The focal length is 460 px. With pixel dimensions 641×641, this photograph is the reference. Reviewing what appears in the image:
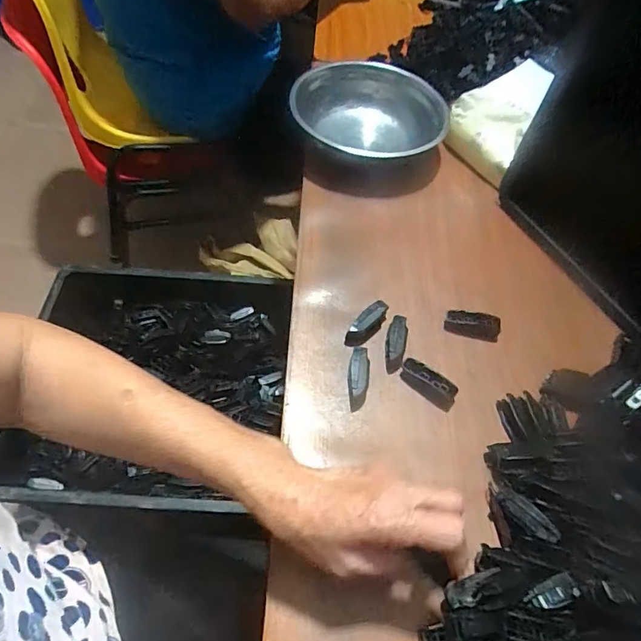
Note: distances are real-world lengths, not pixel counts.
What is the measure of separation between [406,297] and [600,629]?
1.056 ft

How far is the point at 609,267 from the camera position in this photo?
52.9 centimetres

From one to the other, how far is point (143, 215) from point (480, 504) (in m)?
0.96

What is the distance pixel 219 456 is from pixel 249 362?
575 mm

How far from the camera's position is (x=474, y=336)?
0.49 meters

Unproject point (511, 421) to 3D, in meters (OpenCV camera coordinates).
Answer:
(0.180, 0.096, 0.437)

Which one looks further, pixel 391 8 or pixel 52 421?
pixel 391 8

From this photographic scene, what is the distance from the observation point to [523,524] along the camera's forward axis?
355 millimetres

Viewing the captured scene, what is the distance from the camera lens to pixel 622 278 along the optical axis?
0.52 metres

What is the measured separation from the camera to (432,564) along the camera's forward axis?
31.0 cm

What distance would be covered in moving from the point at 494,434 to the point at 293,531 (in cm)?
22.7

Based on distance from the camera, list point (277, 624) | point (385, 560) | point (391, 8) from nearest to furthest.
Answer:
point (385, 560) → point (277, 624) → point (391, 8)

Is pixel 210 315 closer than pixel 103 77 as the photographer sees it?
Yes

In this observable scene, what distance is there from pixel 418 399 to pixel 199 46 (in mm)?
821

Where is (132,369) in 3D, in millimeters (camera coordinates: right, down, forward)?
(-137, 36, 337)

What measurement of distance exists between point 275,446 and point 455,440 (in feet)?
0.60

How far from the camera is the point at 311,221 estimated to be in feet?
1.92

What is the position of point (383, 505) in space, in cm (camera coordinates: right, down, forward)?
(3.9, 11.5, 28.7)

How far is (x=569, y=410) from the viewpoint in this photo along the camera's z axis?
447 millimetres

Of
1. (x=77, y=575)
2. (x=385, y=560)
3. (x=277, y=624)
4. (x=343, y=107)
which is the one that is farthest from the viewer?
(x=343, y=107)

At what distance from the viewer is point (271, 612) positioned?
0.33 meters

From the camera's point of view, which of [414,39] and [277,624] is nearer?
[277,624]

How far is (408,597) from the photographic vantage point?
1.136 ft
